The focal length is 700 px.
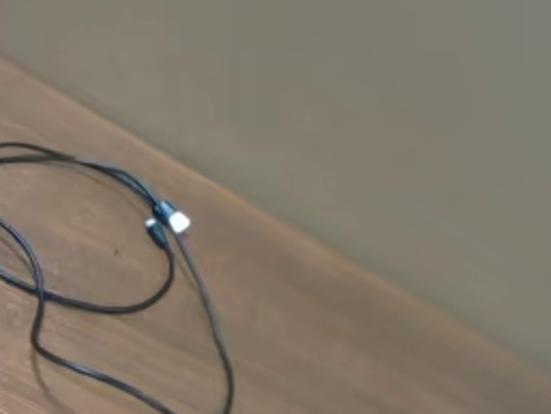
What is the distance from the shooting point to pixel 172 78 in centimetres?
64.2

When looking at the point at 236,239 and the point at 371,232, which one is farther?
the point at 371,232

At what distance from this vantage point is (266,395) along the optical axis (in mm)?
469

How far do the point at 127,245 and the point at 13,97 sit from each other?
0.610 ft

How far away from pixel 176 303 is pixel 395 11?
314 millimetres

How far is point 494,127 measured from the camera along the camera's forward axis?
0.638 meters

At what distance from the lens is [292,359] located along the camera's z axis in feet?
1.698

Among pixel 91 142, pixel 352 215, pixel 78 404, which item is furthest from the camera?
pixel 352 215

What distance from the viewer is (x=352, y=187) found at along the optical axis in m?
0.675

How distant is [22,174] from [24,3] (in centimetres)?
19.6

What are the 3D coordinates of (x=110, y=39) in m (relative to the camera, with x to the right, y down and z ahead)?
(-0.151, -0.154, 0.631)

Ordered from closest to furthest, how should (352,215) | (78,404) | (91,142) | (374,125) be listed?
(78,404) < (91,142) < (374,125) < (352,215)

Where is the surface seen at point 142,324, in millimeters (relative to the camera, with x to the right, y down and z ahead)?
(-86, 76, 457)

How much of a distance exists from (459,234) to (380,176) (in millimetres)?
101

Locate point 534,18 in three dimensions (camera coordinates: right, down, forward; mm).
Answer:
(226, -164, 592)

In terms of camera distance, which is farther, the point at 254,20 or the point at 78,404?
the point at 254,20

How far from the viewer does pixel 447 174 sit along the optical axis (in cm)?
66.2

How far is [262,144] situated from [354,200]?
0.106m

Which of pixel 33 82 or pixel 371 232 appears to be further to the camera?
pixel 371 232

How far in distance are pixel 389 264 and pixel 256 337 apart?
23.8cm

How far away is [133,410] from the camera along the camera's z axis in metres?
0.399

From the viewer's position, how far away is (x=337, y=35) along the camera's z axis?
0.613 m

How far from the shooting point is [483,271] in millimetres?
704
